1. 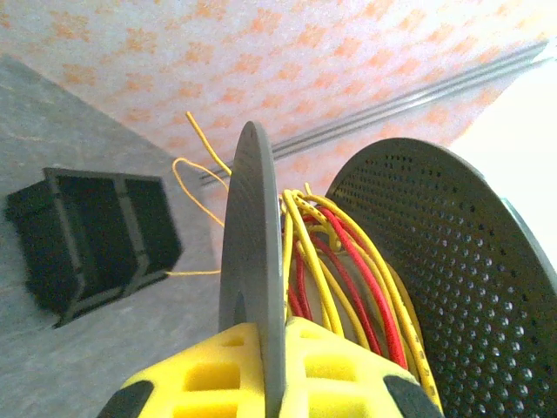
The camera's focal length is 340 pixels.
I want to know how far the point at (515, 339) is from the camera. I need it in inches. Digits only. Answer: 3.6
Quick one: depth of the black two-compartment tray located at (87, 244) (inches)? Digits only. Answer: 19.9
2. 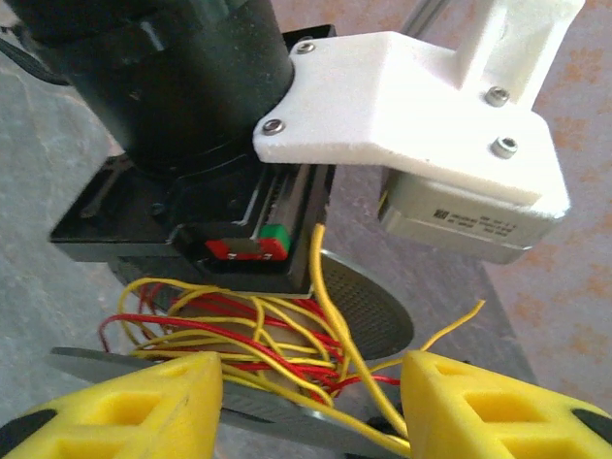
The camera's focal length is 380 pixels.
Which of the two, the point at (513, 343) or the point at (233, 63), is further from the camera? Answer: point at (513, 343)
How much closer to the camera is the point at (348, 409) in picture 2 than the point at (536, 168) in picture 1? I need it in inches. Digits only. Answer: 12.2
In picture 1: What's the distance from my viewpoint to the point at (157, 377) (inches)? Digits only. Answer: 2.5
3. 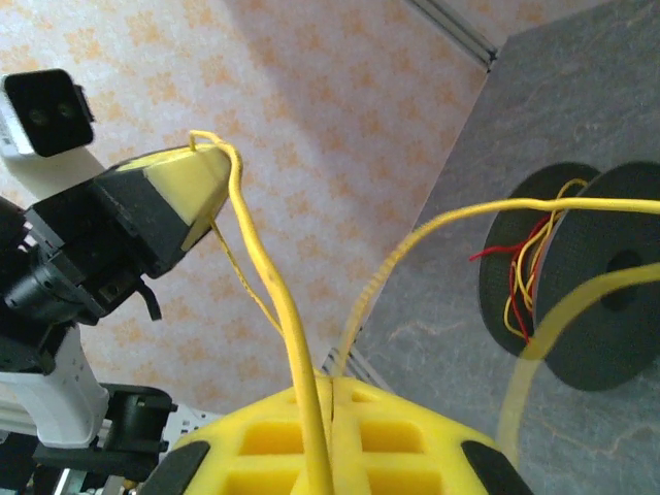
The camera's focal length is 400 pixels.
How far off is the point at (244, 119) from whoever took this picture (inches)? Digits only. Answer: 29.0
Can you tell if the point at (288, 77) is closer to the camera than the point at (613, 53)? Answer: no
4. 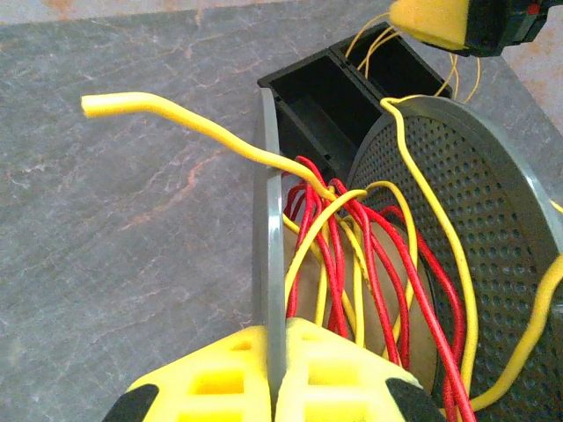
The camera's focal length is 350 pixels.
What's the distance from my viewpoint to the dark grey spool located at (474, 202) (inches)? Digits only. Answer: 4.2
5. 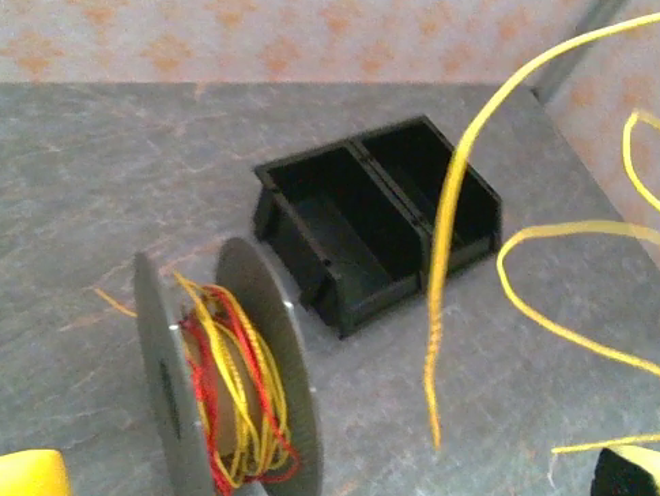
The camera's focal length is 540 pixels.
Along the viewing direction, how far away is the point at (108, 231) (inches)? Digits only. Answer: 20.5
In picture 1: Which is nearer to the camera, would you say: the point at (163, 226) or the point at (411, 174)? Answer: point at (411, 174)
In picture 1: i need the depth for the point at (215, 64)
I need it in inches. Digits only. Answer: 24.3
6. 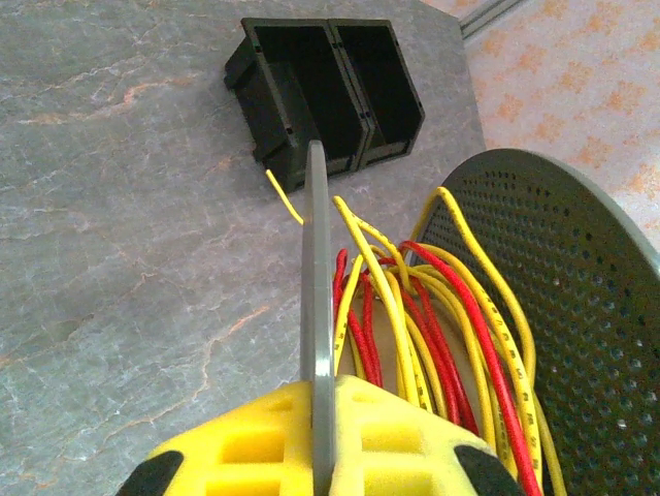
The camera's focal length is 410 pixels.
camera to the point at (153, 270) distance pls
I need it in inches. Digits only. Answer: 15.4
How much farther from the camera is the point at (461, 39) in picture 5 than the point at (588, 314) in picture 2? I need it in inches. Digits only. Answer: 10.1
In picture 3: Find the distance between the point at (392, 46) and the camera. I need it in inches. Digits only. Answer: 31.8
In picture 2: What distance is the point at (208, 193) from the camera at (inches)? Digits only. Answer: 3.9
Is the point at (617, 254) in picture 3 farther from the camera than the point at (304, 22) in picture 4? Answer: no
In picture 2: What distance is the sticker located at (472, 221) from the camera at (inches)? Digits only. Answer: 3.6
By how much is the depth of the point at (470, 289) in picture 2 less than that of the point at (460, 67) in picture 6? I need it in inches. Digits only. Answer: 6.3
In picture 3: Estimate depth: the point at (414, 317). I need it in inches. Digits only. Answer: 27.8
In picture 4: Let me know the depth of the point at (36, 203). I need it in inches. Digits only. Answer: 14.4
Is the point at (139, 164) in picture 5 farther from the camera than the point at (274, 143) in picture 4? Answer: yes
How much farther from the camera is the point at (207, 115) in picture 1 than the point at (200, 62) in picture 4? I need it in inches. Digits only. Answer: 10.4
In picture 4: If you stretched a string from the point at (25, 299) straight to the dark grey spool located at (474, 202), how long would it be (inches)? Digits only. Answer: 15.3
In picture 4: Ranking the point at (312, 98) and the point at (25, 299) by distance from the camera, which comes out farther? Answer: point at (312, 98)
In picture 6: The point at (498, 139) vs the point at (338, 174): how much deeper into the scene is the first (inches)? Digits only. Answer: 11.3
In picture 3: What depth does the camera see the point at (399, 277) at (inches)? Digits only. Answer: 31.1
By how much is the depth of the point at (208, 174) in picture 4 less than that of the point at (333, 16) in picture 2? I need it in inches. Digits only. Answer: 10.8
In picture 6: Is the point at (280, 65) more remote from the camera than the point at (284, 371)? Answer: yes
